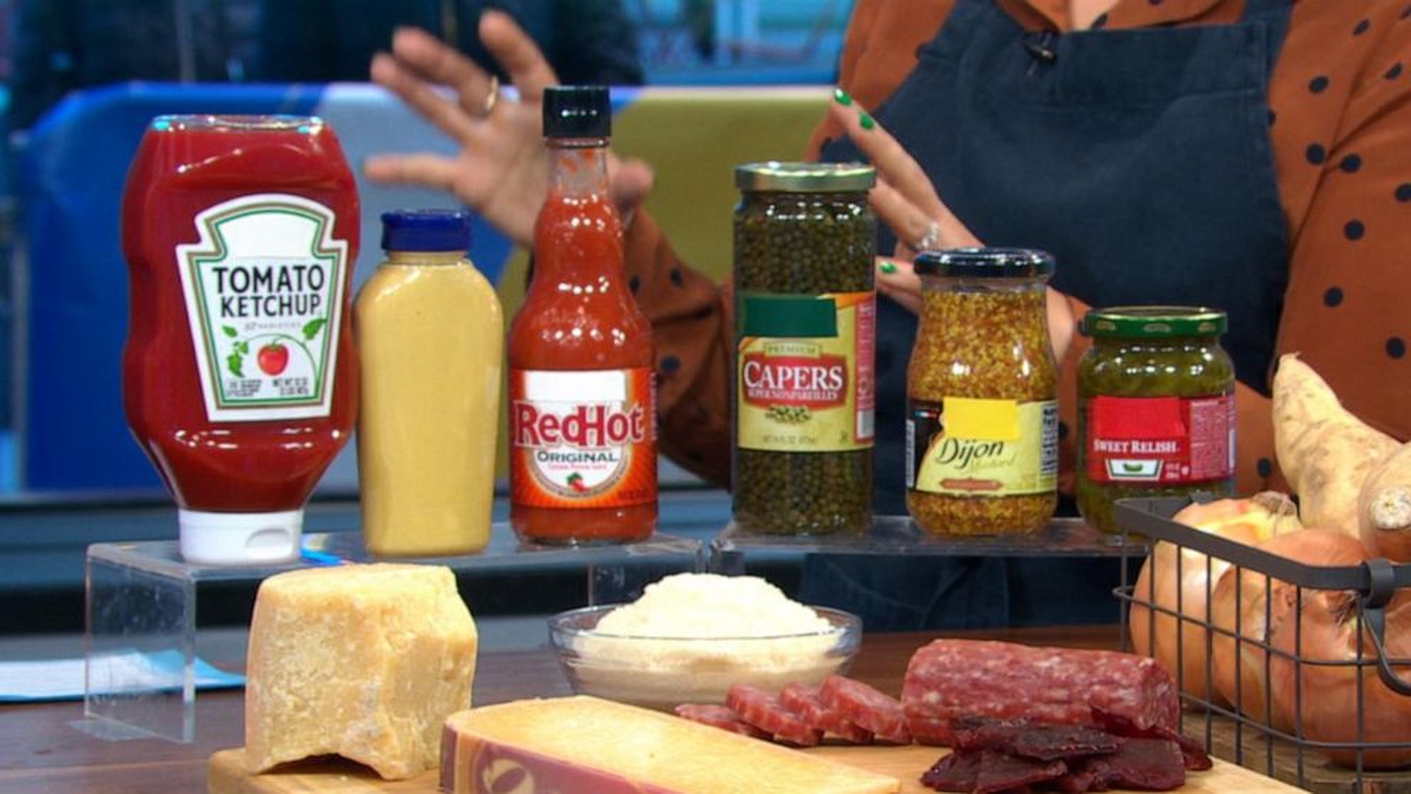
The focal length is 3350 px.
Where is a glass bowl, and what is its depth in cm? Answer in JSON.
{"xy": [694, 660], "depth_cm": 137.3}
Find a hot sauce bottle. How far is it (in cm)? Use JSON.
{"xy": [581, 352], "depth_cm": 145.8}
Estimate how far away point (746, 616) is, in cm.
139.9
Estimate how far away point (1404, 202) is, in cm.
161.3
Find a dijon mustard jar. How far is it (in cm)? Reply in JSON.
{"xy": [983, 396], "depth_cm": 149.0}
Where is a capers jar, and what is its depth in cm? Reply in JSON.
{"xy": [804, 347], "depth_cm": 149.0}
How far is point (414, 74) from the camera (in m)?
1.588
